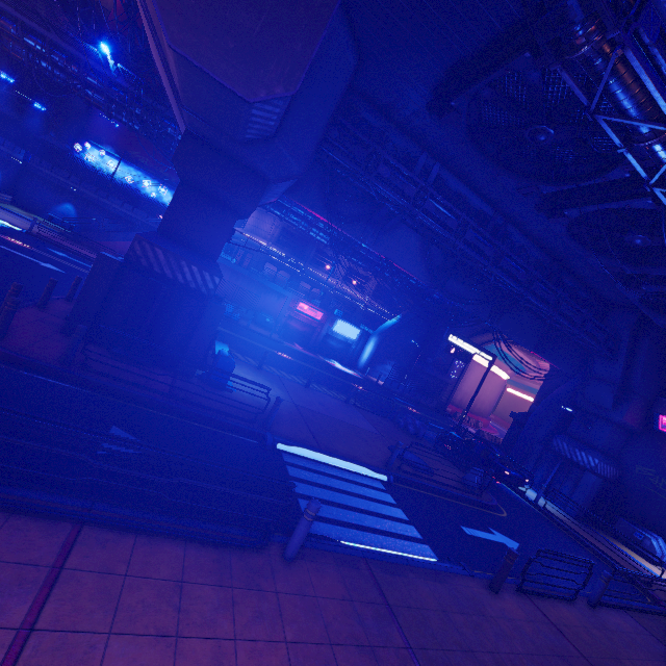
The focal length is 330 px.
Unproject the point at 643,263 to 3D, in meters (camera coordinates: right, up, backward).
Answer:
(12.78, 2.85, -13.70)

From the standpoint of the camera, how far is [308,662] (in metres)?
4.22

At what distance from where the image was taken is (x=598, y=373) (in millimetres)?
21250

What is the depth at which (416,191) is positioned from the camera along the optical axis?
1383 centimetres

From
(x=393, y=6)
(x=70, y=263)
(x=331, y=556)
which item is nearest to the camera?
(x=331, y=556)

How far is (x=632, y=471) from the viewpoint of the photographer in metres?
21.1

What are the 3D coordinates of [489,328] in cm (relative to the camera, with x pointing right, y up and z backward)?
(1764, 53, -3750)

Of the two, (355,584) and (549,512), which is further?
(549,512)

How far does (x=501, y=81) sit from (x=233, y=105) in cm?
742

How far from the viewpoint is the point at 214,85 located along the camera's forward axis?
7227mm

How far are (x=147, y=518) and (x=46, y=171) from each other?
42.0 meters

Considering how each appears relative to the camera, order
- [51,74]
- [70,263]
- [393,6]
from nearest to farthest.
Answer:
1. [393,6]
2. [70,263]
3. [51,74]

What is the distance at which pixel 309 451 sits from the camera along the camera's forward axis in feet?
34.7

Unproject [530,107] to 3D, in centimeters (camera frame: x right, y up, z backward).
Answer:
(544, 622, -919)

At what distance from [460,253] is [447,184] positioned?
3.34 m

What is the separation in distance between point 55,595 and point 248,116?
30.2 feet

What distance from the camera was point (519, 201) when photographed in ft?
49.9

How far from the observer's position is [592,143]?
24.3 feet

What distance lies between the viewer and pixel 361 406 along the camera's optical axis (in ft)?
71.8

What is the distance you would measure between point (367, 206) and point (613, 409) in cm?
1942

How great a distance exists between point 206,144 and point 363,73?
21.2ft

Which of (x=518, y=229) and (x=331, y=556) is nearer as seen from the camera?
(x=331, y=556)

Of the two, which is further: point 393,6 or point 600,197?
point 600,197
